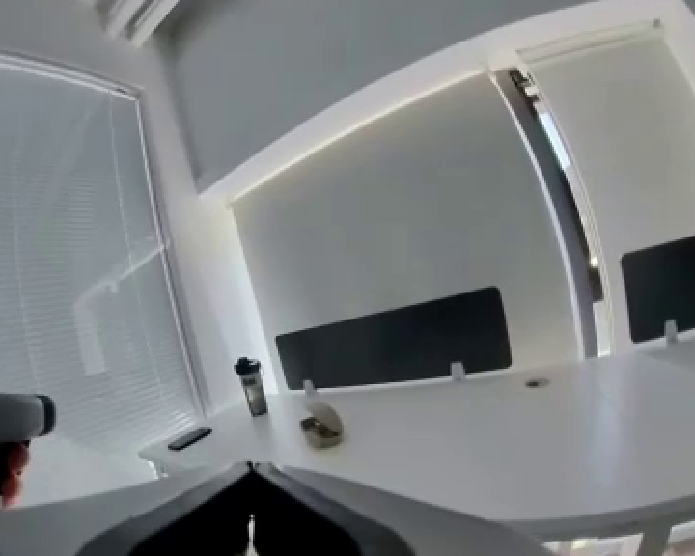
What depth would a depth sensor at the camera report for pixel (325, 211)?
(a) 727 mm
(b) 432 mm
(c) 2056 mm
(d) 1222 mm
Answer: d
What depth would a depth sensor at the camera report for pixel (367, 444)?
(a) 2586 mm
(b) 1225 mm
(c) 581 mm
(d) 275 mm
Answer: c
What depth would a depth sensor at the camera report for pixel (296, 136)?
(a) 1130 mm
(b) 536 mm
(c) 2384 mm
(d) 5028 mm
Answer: a
